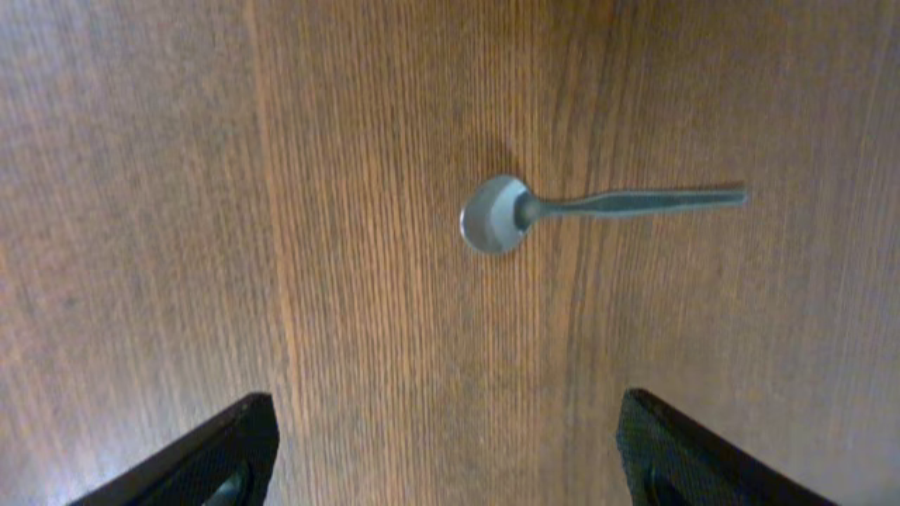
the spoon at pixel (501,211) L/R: Right.
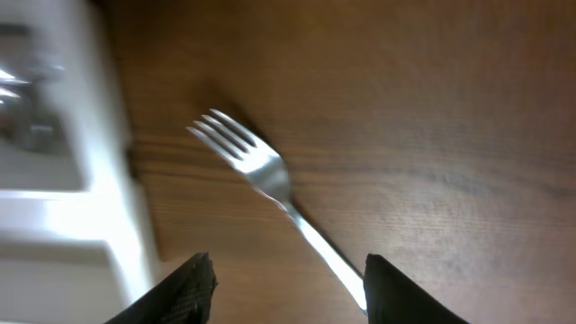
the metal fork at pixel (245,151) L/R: Left.
